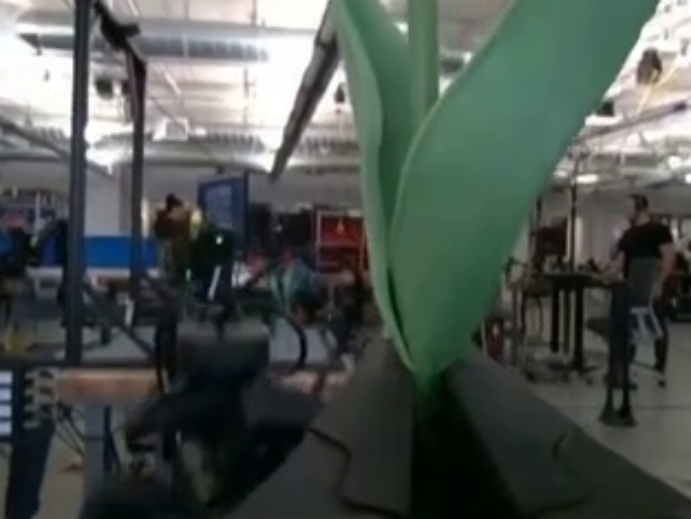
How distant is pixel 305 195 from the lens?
4659mm

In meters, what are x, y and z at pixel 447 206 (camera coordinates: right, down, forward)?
(0.013, -0.007, 0.090)

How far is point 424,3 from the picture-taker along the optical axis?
0.100 m

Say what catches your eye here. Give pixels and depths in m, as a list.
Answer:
- long leaf [517,107]: 0.087 m

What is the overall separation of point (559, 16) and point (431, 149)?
0.072 ft

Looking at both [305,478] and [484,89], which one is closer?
[305,478]

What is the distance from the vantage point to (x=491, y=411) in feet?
0.258

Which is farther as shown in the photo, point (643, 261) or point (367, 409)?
point (643, 261)

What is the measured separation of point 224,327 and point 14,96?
469.7 cm

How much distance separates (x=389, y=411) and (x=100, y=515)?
30.9cm

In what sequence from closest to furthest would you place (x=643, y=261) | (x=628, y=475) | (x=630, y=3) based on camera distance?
(x=628, y=475)
(x=630, y=3)
(x=643, y=261)

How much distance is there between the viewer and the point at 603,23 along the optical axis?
8.6 cm

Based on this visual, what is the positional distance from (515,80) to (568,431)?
42 millimetres

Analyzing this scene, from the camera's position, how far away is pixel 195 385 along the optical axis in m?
0.449

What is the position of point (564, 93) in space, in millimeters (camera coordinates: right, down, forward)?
(27, -20, 87)

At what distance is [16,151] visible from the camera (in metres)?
4.656

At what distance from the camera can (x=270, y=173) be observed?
463.1 cm

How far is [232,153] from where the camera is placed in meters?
4.676
